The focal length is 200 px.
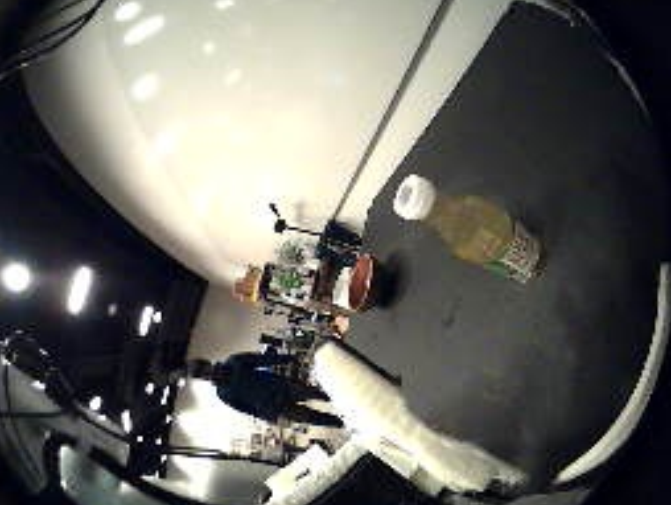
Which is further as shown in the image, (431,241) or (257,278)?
(257,278)

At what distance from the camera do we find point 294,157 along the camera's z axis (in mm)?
922

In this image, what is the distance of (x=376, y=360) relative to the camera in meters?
0.56

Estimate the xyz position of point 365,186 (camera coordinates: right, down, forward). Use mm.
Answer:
(163, -344, 1042)

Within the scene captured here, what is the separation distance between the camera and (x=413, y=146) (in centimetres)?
75.2

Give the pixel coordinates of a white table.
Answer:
(455,51)

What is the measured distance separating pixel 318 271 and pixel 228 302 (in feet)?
17.16

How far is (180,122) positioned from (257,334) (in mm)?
5916

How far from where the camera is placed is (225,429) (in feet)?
13.20

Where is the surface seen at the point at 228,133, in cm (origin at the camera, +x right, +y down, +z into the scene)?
(-49.5, -57.2, 80.3)

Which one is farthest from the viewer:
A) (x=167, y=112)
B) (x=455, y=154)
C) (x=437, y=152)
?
(x=167, y=112)

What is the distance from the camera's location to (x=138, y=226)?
7.380 ft

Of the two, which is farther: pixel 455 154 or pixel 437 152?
pixel 437 152

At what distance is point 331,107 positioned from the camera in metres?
0.66

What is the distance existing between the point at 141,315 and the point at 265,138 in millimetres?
4327

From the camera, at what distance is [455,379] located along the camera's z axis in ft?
0.93

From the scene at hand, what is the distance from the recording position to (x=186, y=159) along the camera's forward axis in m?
0.97

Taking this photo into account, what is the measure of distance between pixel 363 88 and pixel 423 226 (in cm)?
50.2
